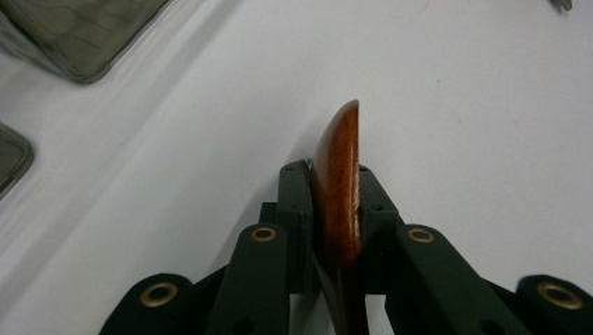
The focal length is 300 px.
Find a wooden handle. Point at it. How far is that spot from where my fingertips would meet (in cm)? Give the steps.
Where the fingertips would meet: at (322, 187), depth ≈ 11.4 cm
Wooden handle: at (334, 170), depth ≈ 8.0 cm
Forward = object depth − fingertip depth = 8.0 − 11.4 = -3.4 cm
Right of the fingertips ≈ 0.1 cm
Down from the fingertips ≈ -0.7 cm
Straight-line distance = √(forward² + right² + down²) = √((-3.4)² + 0.1² + (-0.7)²) = 3.5 cm
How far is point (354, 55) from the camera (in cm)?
14.6
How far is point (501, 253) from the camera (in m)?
0.112
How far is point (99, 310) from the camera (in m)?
0.100
